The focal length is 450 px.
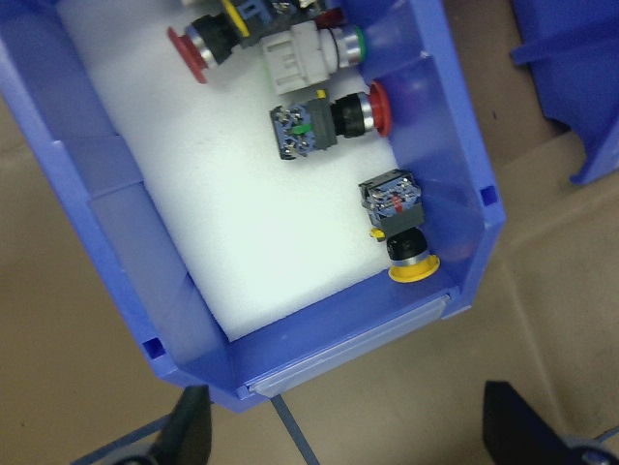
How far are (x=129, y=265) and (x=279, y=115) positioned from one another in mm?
129

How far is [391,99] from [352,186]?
7.7 centimetres

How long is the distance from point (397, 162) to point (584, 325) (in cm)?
25.2

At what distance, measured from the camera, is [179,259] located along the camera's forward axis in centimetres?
32.6

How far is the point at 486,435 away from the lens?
14.4 centimetres

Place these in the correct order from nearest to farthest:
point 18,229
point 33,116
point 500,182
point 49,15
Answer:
point 33,116 → point 49,15 → point 18,229 → point 500,182

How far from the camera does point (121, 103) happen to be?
305 mm

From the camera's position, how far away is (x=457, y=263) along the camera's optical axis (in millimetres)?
296

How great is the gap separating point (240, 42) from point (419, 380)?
1.042ft

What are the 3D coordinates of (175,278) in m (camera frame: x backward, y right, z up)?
(-0.300, -0.093, -0.031)

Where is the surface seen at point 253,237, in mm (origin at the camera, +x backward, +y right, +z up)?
(-338, -45, -5)

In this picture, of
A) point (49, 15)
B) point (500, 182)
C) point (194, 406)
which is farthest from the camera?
point (500, 182)

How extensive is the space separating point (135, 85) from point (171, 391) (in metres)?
0.24

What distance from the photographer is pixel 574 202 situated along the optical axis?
0.39m

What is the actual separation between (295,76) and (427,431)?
0.34 m

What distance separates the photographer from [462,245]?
27.7 cm

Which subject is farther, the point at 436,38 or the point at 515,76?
the point at 515,76

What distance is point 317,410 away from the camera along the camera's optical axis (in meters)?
0.40

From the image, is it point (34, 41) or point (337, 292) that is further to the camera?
point (337, 292)

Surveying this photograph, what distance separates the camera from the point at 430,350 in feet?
1.32

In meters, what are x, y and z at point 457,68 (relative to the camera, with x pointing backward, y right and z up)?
(-0.215, 0.070, 0.079)

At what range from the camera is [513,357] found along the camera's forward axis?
41.6 cm
